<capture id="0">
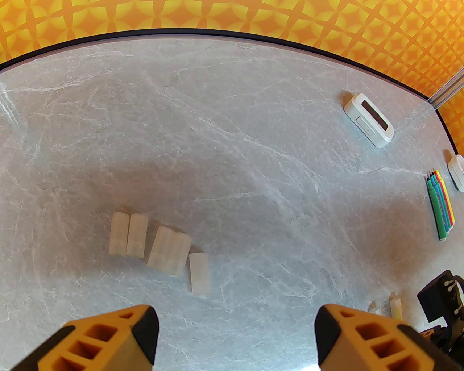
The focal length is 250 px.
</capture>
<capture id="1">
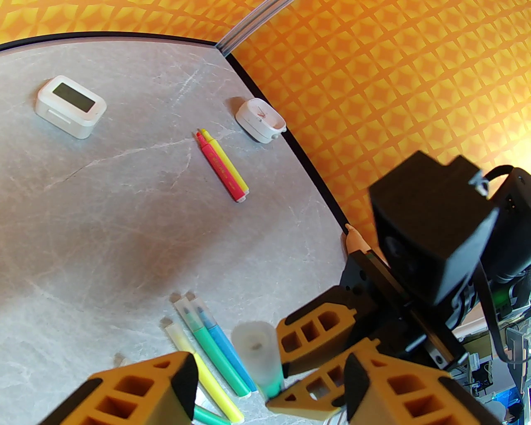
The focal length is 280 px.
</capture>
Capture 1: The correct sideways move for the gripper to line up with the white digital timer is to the left.
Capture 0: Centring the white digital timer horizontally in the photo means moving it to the left.
